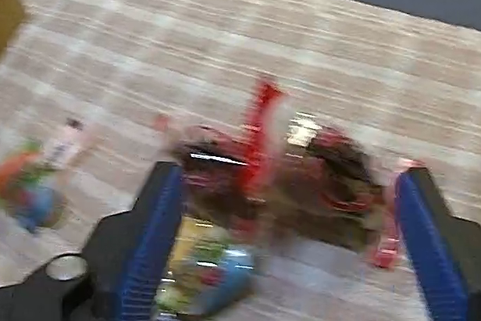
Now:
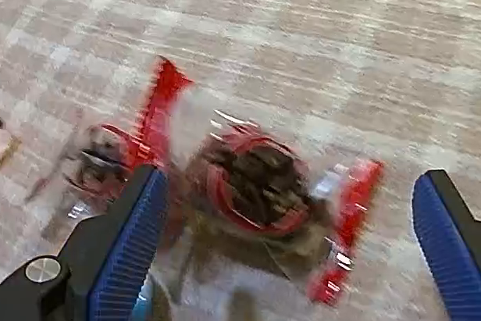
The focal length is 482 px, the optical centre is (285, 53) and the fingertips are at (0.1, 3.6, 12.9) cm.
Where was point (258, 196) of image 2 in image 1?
[340, 180]
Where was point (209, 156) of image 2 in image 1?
[304, 150]
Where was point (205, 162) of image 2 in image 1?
[297, 155]
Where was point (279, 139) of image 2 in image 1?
[351, 139]
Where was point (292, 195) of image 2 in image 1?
[361, 182]
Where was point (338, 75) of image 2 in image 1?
[381, 93]
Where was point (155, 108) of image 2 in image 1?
[259, 113]
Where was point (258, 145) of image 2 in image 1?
[339, 142]
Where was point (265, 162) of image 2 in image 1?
[344, 155]
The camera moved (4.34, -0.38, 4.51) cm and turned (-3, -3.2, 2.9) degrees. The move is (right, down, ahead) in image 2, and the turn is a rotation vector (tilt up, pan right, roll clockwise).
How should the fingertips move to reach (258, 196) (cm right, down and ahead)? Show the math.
In image 1: (340, 180)
Lens distortion: small
Without the rotation = (340, 180) rotated by (3, 3.2, -2.9) degrees = (372, 151)
Disparity in x = 372 - 258 = 114 px
Pixels from centre = 372 - 285 = 87 px
Depth = (focal length * move right - pixels from centre * move ahead) / disparity = (482 * 4.34 - 87 * 4.51) / 114 = (2091.88 - 392.37) / 114 = 1699.51 / 114 = 14.9 cm
Right of the camera: about -0.9 cm
Down from the camera: about 4.6 cm
Offset = (right, down, depth) - fingertips = (-0.9, 4.6, 14.9) - (0.1, 3.6, 12.9) = (-1.0, 1.0, 2.0) cm
Between the fingers? no
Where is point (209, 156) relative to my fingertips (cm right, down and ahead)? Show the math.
In image 1: (304, 150)
Lens distortion: small
Without the rotation = (304, 150) rotated by (3, 3.2, -2.9) degrees = (335, 123)
Disparity in x = 335 - 209 = 126 px
Pixels from centre = 335 - 285 = 50 px
Depth = (focal length * move right - pixels from centre * move ahead) / disparity = (482 * 4.34 - 50 * 4.51) / 126 = (2091.88 - 225.5) / 126 = 1866.38 / 126 = 14.8 cm
Right of the camera = (x - centre x) * depth / focal length = (209 - 285) * 14.8 / 482 = -2.3 cm
Down from the camera = (y - centre y) * depth / focal length = (156 - 53) * 14.8 / 482 = 3.2 cm
Offset = (right, down, depth) - fingertips = (-2.3, 3.2, 14.8) - (0.1, 3.6, 12.9) = (-2.4, -0.4, 1.9) cm
Between the fingers? no
